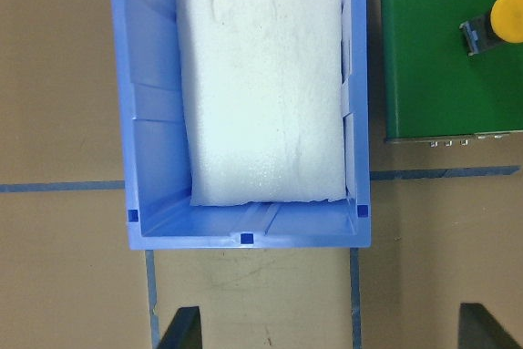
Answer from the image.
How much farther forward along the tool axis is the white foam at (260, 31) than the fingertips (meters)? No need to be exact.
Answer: 0.29 m
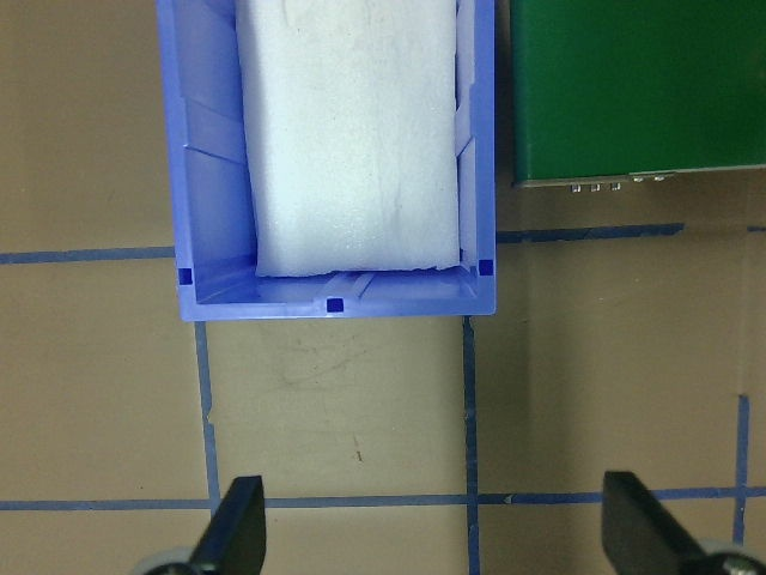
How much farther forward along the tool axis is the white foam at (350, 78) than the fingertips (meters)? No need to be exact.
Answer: 0.30 m
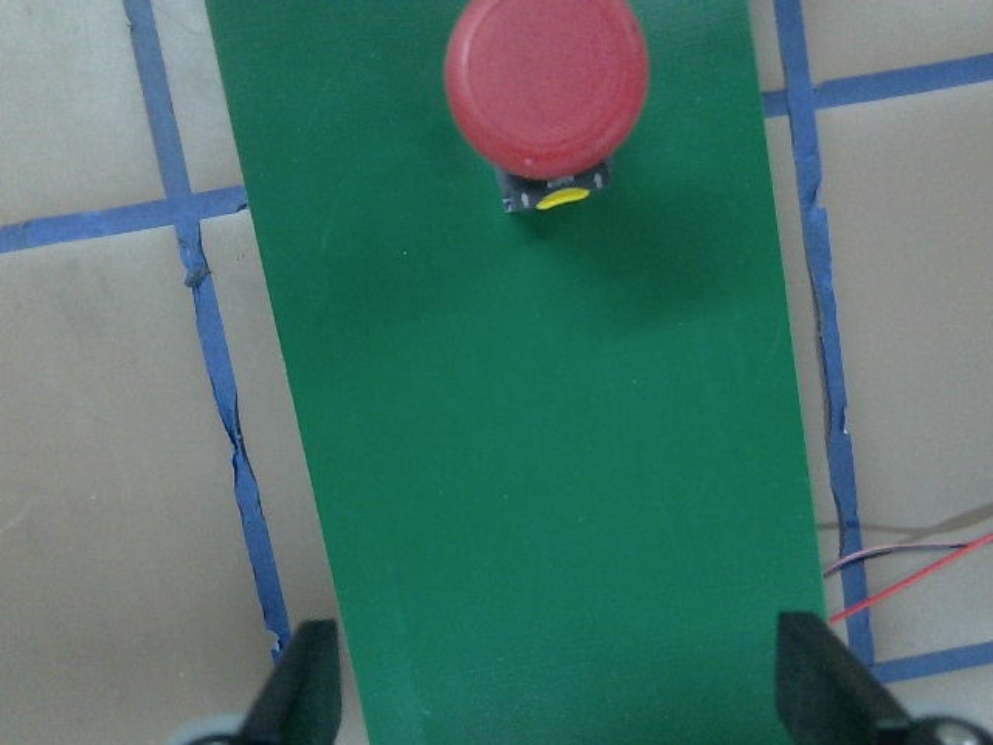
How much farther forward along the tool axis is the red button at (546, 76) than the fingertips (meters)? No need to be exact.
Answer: 0.01 m
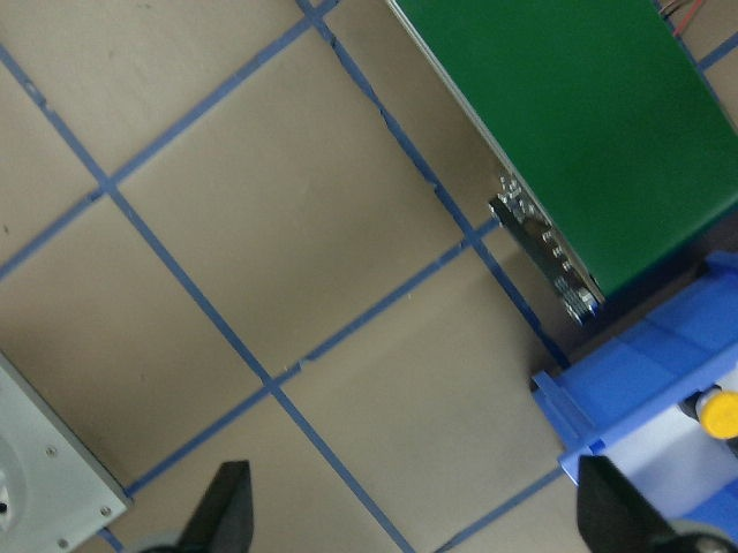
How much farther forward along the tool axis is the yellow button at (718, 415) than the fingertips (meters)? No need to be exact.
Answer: 0.24 m
